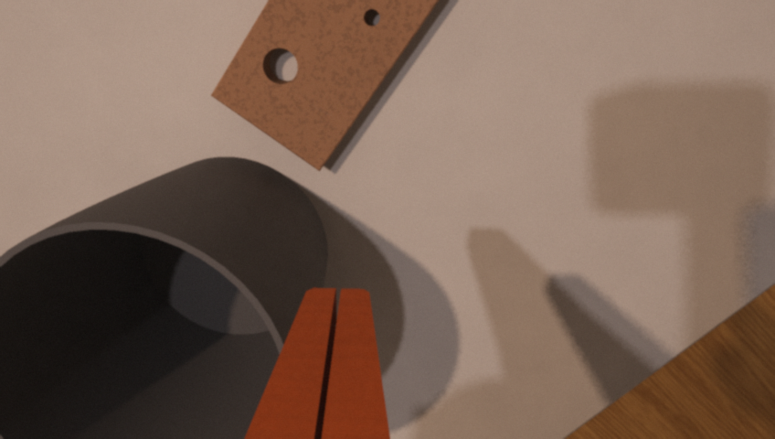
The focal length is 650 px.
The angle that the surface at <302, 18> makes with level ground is 0 degrees.
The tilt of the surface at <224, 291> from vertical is 90 degrees.
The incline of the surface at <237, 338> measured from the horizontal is 84 degrees.
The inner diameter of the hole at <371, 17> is 0.5cm.
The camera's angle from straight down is 19 degrees.
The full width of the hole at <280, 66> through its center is 1.1cm.
